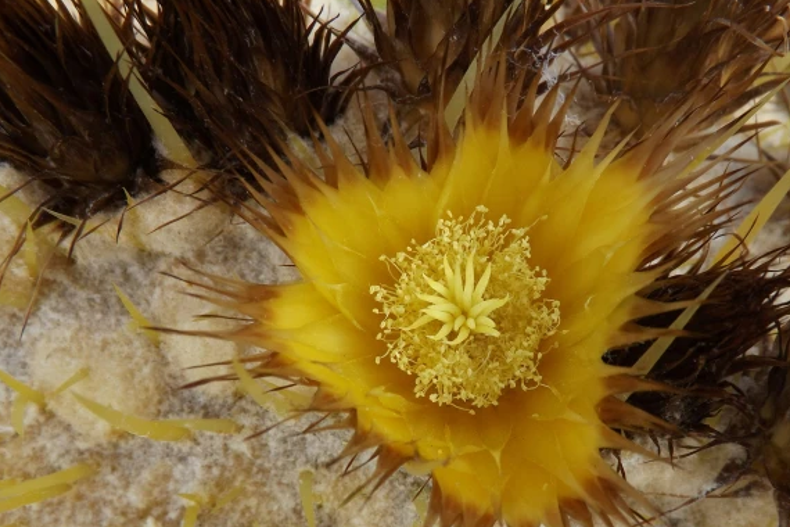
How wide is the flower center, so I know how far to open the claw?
My estimate is 0.021 m.
